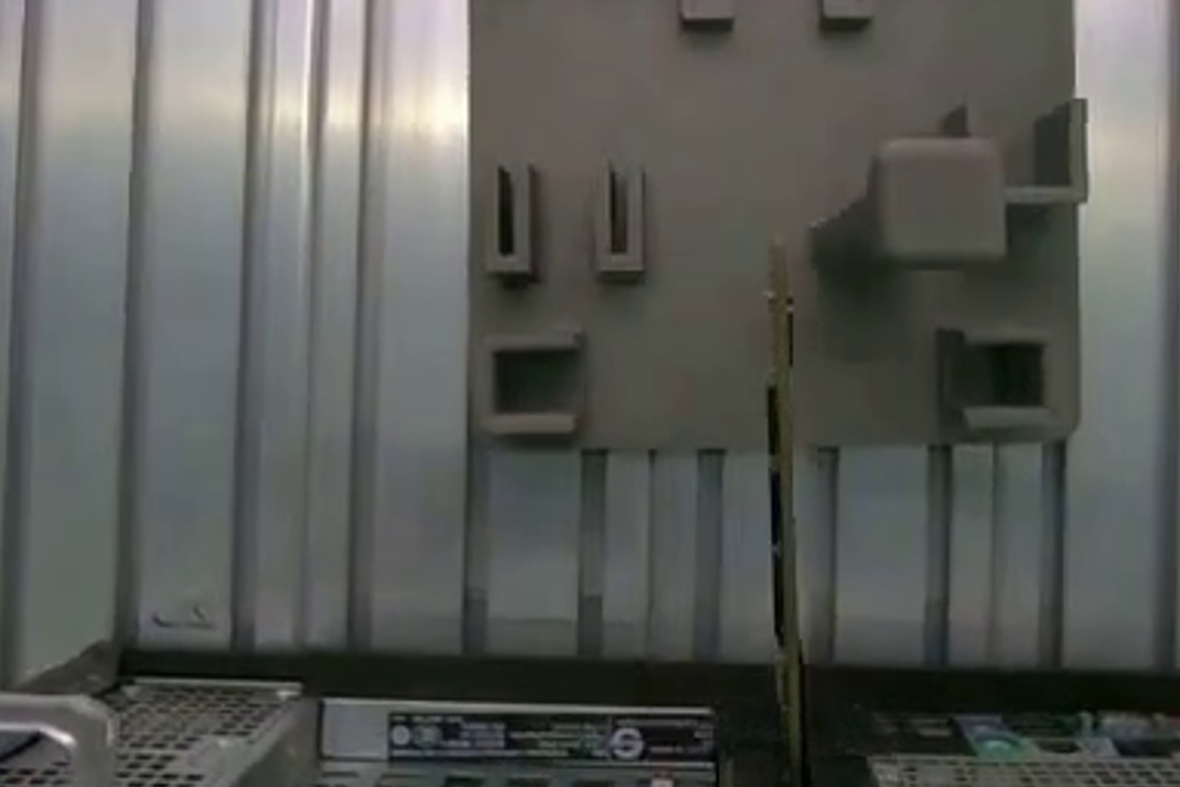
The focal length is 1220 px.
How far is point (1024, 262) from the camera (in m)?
0.416
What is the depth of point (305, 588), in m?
0.415
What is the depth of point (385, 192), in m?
0.420
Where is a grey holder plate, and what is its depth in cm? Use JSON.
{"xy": [757, 32], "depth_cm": 41.6}
